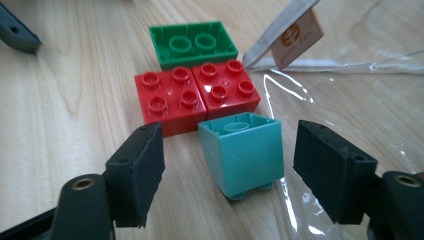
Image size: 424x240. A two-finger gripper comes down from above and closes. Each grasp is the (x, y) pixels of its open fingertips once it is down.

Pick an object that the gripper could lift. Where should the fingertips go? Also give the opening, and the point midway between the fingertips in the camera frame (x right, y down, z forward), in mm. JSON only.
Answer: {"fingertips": [[121, 134], [272, 110]], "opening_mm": 87, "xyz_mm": [-4, 1, 121]}

